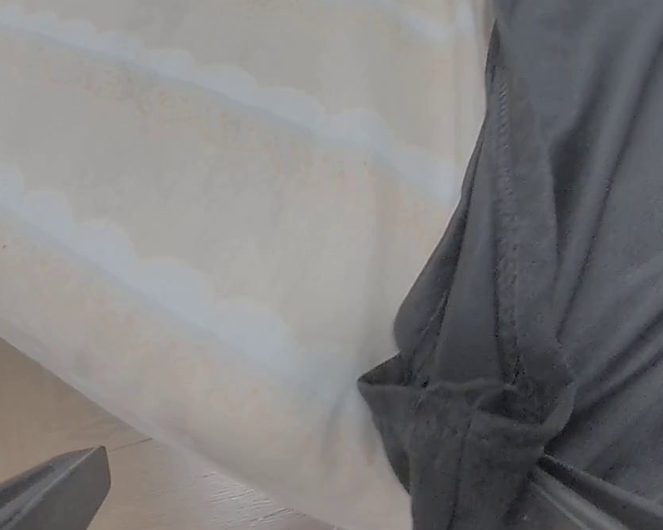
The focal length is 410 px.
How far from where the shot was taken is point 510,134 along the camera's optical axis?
0.141 metres

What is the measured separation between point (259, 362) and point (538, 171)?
0.362ft

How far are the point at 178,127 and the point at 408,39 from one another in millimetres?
104

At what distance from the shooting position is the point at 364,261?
128mm

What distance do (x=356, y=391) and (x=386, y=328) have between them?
0.020 m

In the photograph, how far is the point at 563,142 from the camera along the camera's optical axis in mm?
141

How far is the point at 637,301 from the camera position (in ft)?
0.401

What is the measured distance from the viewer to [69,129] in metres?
0.137

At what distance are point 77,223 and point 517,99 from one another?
6.69 inches

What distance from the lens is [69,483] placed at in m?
0.070

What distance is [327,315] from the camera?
0.122 m

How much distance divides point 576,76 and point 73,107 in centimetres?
21.3

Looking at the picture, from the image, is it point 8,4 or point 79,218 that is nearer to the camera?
point 79,218

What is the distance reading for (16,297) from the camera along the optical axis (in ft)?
0.429

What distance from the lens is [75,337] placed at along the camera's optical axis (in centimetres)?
12.9

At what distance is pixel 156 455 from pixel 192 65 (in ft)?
1.679

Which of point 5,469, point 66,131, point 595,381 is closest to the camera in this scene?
point 595,381

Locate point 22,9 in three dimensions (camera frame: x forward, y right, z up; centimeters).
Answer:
(16.0, -16.3, 13.8)

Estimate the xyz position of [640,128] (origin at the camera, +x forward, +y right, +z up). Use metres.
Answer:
(0.151, 0.135, 0.058)

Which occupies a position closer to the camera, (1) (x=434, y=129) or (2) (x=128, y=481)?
(1) (x=434, y=129)

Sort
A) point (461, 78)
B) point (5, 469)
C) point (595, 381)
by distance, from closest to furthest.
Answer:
point (595, 381), point (461, 78), point (5, 469)

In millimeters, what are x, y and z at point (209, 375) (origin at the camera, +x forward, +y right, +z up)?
(121, -37, -34)
